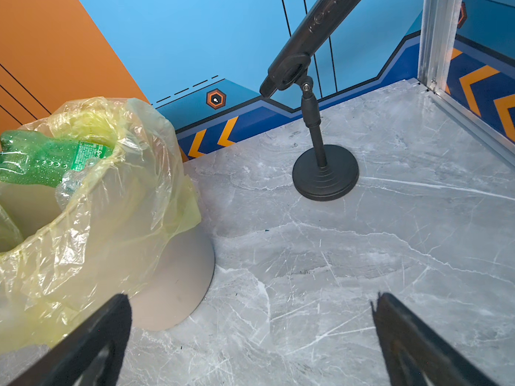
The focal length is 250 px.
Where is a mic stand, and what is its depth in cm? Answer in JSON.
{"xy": [325, 171], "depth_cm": 42.6}
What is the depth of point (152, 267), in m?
0.234
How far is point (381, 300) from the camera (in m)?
0.090
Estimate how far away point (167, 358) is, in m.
0.342
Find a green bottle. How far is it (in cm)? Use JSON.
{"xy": [35, 159], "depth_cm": 28.4}
